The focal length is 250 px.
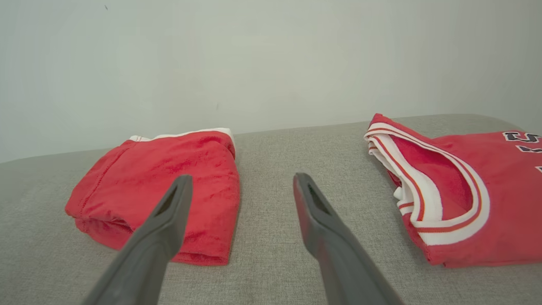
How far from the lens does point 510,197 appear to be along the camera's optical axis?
8.28 inches

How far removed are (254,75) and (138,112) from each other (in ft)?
1.018

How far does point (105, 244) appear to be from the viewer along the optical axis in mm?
223

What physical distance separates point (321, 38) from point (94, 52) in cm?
50.7

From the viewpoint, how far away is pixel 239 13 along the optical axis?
52.4 cm

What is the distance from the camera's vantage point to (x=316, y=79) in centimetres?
57.9

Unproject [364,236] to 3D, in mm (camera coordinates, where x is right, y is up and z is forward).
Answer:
(80, -73, 218)

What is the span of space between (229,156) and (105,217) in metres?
0.139

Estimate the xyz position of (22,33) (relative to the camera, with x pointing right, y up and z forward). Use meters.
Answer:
(-0.578, 0.280, 0.546)

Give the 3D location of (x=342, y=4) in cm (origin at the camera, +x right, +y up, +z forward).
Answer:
(13.5, 28.1, 51.4)

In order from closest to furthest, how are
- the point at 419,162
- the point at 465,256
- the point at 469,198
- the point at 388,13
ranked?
1. the point at 465,256
2. the point at 469,198
3. the point at 419,162
4. the point at 388,13

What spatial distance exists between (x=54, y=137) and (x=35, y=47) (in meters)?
0.237

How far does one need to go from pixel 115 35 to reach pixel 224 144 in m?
0.454

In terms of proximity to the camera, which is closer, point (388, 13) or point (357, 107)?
point (388, 13)

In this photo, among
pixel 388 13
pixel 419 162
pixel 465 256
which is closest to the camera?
pixel 465 256

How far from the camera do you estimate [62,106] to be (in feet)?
2.043

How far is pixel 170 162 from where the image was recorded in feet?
0.879

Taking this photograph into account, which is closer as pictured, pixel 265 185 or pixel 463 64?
pixel 265 185

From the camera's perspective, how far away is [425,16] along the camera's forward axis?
1.702 feet

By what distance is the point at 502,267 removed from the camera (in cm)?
18.4

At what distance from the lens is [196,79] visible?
0.585 meters

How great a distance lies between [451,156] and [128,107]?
658 millimetres
